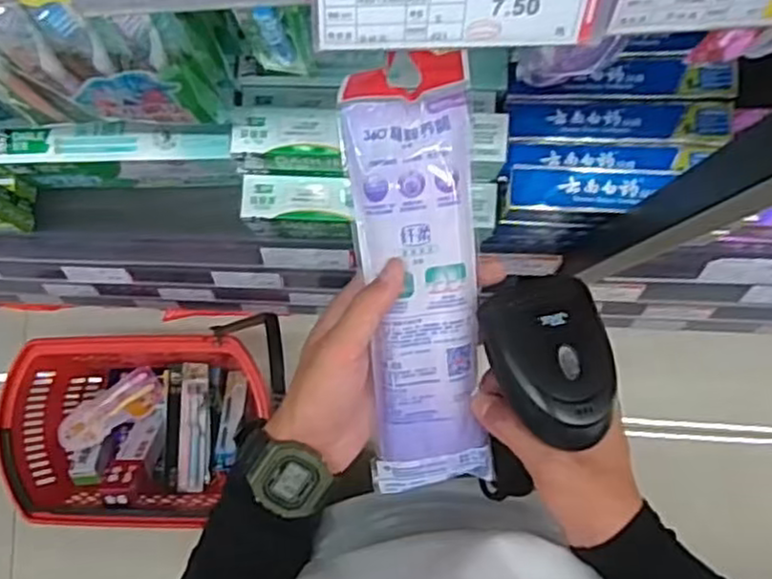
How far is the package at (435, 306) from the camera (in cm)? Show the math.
Opposite edges: (401, 54), (427, 486)
Real size ~ 24.6 cm
Size in the image = sqrt((427 - 401)**2 + (486 - 54)**2) = 433 px
Focal length ~ 710 px
Depth = focal length * real size / size in the image = 710 * 24.6 / 433 = 40.3 cm
